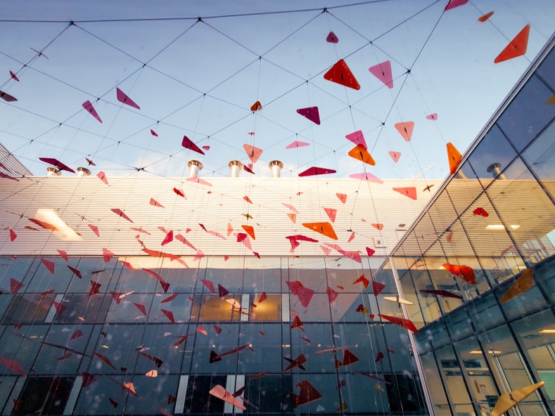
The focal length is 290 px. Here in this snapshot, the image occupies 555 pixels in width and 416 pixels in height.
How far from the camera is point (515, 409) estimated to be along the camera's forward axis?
6.70 meters

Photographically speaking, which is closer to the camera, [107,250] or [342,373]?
[342,373]

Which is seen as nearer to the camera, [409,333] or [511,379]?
[511,379]

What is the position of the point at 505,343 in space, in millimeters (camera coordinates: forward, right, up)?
(7157, 5685, -3379)

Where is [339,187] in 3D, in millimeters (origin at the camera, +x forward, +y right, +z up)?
(14594, 3143, 1055)

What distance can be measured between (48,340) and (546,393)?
15094 millimetres

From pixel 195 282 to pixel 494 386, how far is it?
1038 centimetres

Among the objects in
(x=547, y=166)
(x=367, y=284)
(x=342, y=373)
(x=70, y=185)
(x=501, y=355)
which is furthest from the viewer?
(x=70, y=185)

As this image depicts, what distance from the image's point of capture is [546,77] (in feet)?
18.1

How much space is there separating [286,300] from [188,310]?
3.95 metres

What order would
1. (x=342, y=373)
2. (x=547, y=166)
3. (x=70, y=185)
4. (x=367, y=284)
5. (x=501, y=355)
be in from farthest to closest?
(x=70, y=185) > (x=367, y=284) > (x=342, y=373) > (x=501, y=355) > (x=547, y=166)

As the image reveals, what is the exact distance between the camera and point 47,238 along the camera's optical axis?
13.4m

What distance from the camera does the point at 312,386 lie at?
9.74m

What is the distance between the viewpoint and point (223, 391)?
7817 mm

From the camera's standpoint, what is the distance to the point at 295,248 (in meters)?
13.1

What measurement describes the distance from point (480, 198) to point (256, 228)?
8801mm

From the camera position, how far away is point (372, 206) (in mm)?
14015

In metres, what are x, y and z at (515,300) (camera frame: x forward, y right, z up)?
(6.86, 5.68, -2.21)

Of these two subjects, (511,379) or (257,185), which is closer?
(511,379)

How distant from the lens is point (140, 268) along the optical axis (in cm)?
1268

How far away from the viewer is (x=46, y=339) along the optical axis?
35.4ft

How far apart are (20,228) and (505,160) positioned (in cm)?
1889

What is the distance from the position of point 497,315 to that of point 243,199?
10.6 metres
